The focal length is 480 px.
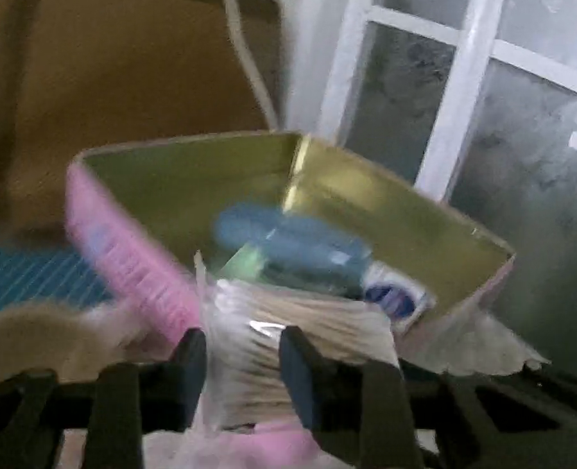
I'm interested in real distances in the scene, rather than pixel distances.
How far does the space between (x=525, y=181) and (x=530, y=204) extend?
0.080ft

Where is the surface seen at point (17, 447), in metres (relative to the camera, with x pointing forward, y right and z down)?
(0.061, -0.042, 0.034)

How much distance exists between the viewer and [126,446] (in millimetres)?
66

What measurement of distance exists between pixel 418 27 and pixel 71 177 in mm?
434

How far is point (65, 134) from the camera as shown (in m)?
0.44

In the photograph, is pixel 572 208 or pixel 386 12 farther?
pixel 386 12

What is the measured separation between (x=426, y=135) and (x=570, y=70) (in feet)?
0.68

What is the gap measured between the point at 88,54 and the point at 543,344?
56.7 cm

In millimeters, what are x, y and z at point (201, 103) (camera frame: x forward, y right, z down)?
(526, -98, -150)

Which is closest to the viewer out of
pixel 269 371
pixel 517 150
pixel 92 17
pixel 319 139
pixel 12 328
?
pixel 269 371

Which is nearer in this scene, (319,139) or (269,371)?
(269,371)

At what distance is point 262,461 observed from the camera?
0.24 m

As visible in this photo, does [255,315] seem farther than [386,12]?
No

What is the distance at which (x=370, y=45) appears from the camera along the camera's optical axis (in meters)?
0.60

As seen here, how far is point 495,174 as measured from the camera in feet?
1.57

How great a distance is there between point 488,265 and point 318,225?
0.542ft

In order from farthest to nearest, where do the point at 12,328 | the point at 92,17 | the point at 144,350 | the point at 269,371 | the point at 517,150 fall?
the point at 517,150
the point at 92,17
the point at 144,350
the point at 12,328
the point at 269,371

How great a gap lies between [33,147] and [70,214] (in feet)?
0.35

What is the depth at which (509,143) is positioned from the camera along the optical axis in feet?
1.51

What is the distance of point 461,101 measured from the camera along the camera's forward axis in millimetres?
476

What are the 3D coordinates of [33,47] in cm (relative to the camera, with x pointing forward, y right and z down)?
(37.5, -23.5, -17.6)

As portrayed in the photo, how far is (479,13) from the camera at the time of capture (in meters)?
0.43

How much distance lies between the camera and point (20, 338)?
0.681 feet
